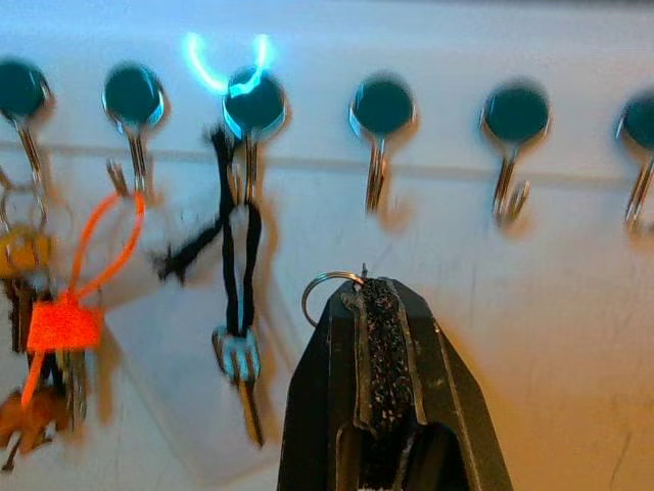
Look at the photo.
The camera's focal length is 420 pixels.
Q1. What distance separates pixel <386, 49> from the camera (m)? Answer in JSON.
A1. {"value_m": 0.131}

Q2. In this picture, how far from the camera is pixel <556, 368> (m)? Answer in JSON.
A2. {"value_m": 0.142}

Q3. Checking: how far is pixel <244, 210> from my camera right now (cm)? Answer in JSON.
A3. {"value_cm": 13.9}

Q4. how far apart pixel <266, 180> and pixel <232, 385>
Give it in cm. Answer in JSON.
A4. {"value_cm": 7.5}

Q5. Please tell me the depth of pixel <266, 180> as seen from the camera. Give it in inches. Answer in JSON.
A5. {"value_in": 5.6}

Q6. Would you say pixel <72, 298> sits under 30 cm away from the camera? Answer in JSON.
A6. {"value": true}

